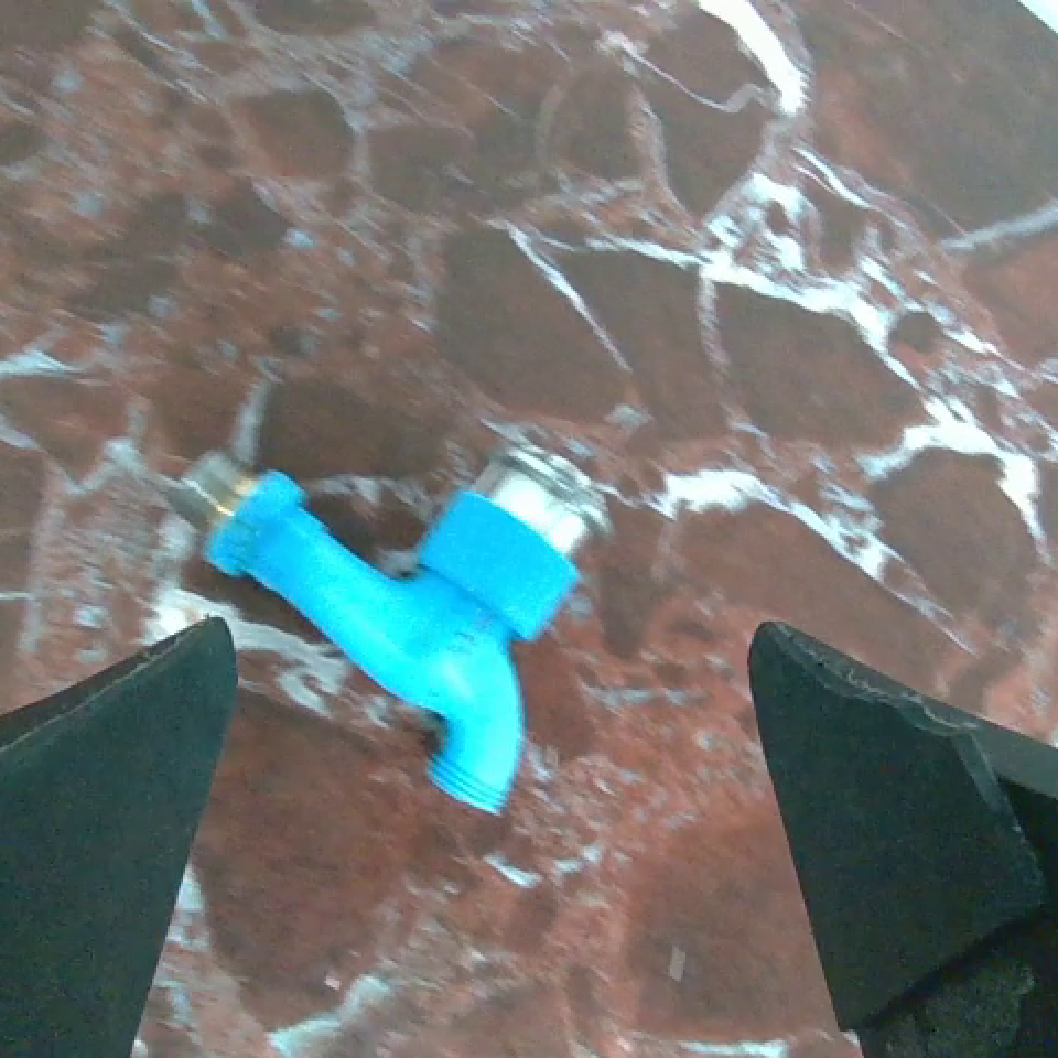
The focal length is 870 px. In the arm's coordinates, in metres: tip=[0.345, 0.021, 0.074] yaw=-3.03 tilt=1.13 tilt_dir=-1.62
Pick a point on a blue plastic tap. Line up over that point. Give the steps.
Blue plastic tap: at (430, 633)
Spot straight below the gripper: (389, 660)
Offset right in the picture ≈ 0.009 m
Offset up in the picture ≈ 0.006 m
Picture right, in the arm's axes = (cos(yaw), sin(yaw)) = (cos(-3.03), sin(-3.03)) = (-0.994, -0.111)
Picture up, in the arm's axes = (-sin(yaw), cos(yaw)) = (0.111, -0.994)
Move = offset right * picture right + offset up * picture up = 0.009 * (-0.994, -0.111) + 0.006 * (0.111, -0.994) = (-0.008, -0.007) m
New position = tip + move = (0.345, 0.021) + (-0.008, -0.007) = (0.337, 0.014) m
Length of the move = sqrt((-0.008)^2 + (-0.007)^2) = 0.011 m
Lined up already (within 0.02 m)? 0.011 < 0.02, so yes
